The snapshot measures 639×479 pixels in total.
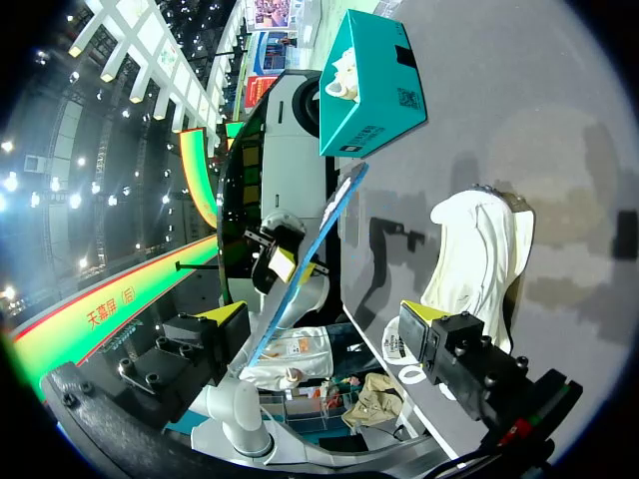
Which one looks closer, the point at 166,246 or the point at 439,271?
the point at 439,271

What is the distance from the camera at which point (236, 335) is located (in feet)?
0.292

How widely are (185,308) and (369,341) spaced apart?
7.620 m

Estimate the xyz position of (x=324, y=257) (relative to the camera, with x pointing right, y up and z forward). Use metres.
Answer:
(0.010, -0.366, 2.751)

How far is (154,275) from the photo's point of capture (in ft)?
15.569

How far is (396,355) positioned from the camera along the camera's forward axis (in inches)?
6.65

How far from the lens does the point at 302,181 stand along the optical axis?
255.5 centimetres

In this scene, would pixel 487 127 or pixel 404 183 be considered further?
pixel 404 183

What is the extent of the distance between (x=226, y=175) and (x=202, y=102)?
19.426ft

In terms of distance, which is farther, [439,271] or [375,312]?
[375,312]

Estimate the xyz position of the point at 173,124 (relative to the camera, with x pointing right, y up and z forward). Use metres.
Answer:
(-5.110, 3.579, 5.146)

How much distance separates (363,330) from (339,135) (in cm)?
65.3

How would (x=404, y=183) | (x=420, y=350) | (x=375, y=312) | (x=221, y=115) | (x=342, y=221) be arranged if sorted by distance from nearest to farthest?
(x=420, y=350)
(x=404, y=183)
(x=375, y=312)
(x=342, y=221)
(x=221, y=115)

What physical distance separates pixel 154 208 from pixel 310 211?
5.591m

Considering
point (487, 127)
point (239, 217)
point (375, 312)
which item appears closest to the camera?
point (487, 127)

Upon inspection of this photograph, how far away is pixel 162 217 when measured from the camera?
5352mm

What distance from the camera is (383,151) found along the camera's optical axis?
0.518m

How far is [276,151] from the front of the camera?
245.4 cm

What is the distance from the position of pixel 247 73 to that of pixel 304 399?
884.1 centimetres

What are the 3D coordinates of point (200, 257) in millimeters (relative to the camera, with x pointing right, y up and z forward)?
(-4232, -960, 6306)

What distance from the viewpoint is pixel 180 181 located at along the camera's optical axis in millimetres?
5741

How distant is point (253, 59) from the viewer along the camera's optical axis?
17.780 feet

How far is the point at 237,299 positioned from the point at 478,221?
297.4 centimetres
